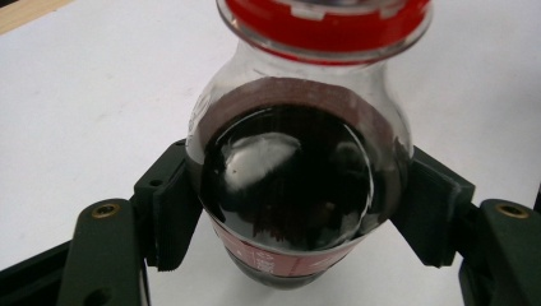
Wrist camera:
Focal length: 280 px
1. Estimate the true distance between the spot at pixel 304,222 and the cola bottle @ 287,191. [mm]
Going straight from the spot at pixel 304,222 to the cola bottle @ 287,191 covers 9 millimetres.
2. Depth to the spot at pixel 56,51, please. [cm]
The range from the camera to the spot at pixel 56,51 is 28.2 centimetres.
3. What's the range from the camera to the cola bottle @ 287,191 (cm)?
The estimated depth of the cola bottle @ 287,191 from the camera is 6.4 centimetres.
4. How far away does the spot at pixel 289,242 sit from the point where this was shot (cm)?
From the viewpoint of this photo, the spot at pixel 289,242 is 6.8 centimetres away.
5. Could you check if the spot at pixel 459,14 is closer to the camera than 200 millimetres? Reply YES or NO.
NO
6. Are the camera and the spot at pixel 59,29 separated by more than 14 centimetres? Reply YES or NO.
YES
